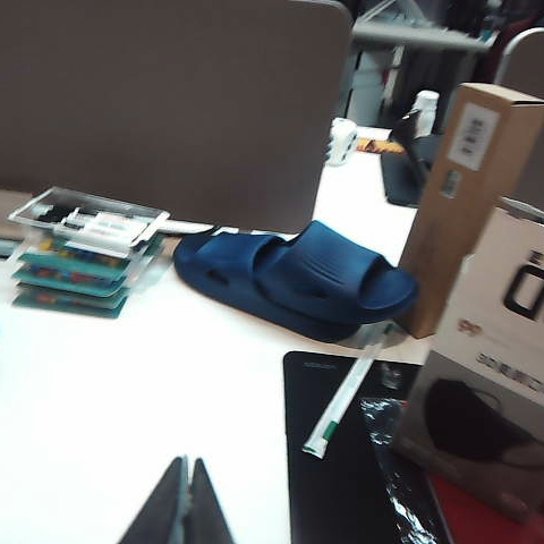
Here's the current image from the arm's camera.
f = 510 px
Q: What lateral offset do the fingertips have to make up to be aligned with the mask box at pixel <498, 418>?
(a) 20.7 cm left (b) 20.7 cm right
A: b
Q: How far must I push the gripper forward so the fingertips line up with the mask box at pixel <498, 418>?
(a) 71.6 cm (b) 22.4 cm (c) 40.1 cm (d) 127.9 cm
A: b
